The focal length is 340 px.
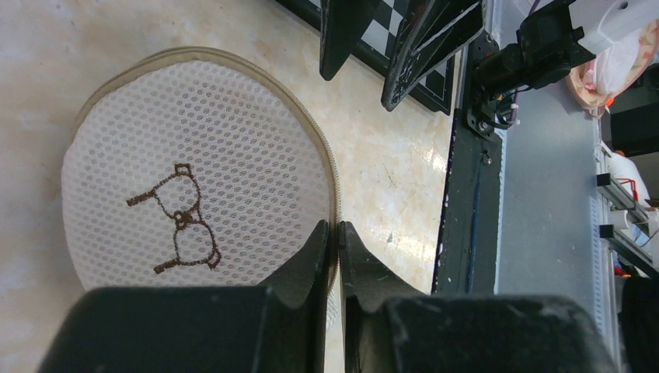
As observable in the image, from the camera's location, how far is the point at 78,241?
0.566 ft

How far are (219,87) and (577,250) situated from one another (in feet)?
2.437

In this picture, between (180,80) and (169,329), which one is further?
(180,80)

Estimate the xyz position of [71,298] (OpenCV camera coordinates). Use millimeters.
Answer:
(-161, 68, 202)

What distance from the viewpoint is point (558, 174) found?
25.91 inches

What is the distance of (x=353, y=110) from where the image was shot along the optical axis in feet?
1.202

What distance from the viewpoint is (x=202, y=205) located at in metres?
0.166

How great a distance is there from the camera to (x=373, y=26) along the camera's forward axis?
1.235ft

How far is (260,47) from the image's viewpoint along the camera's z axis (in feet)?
1.018

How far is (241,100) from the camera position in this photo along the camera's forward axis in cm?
15.9

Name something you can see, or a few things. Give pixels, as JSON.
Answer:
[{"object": "tan zipper", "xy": [332, 174]}, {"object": "zipper band", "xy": [335, 230]}]

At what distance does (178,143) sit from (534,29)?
0.463 meters

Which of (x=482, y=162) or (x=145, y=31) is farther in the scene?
(x=482, y=162)

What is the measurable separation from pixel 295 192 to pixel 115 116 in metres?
0.097

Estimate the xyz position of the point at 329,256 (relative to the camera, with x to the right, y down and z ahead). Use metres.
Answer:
(-0.002, 0.021, 0.103)

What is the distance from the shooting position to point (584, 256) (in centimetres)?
66.7

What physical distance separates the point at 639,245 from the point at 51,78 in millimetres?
1184

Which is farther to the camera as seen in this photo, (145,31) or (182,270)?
(145,31)
